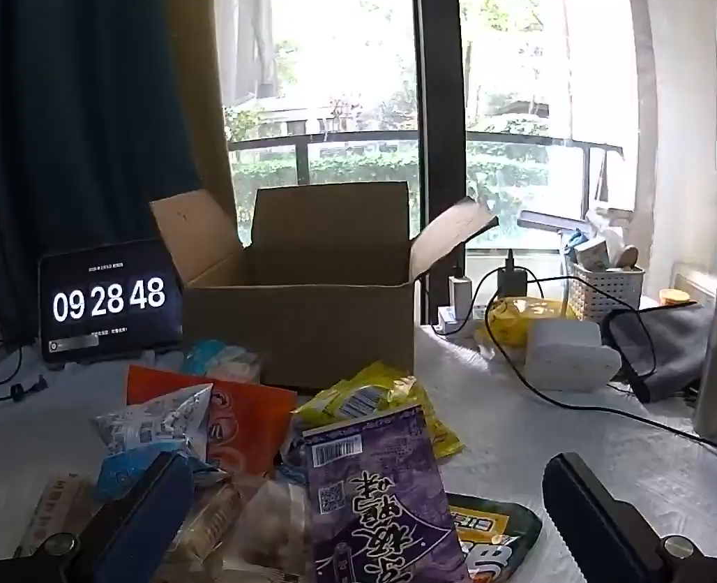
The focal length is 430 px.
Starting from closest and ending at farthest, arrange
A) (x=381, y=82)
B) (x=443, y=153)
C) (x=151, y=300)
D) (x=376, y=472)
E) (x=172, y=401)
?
(x=376, y=472), (x=172, y=401), (x=151, y=300), (x=443, y=153), (x=381, y=82)

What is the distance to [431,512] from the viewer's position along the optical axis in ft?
0.847

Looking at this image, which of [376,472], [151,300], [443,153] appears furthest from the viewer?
[443,153]

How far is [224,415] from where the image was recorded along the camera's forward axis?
1.139 feet

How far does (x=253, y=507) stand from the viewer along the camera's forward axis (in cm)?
26.1

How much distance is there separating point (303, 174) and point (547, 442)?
6.298 feet

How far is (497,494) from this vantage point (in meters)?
0.314

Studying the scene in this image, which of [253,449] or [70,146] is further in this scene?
[70,146]

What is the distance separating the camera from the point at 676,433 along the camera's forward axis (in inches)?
13.44

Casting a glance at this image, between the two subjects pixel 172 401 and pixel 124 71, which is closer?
pixel 172 401

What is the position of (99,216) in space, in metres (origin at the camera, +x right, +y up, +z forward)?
(-0.420, 0.130, 0.604)

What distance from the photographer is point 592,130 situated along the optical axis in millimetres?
1979

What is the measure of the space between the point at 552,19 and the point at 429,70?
1848 mm

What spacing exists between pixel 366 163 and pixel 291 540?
6.520 ft

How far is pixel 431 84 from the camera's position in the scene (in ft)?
2.106

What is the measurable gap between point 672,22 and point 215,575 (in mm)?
2621

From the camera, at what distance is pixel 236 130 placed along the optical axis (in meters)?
2.016

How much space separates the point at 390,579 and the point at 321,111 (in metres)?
2.064

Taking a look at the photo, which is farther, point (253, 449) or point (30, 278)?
point (30, 278)

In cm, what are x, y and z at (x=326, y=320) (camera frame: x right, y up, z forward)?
(-3.4, -3.1, 45.8)

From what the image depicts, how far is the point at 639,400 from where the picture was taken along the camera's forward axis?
0.412 m

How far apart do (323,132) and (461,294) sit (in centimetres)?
164.0

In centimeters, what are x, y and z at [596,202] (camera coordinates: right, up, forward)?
(130.9, 52.1, 209.1)
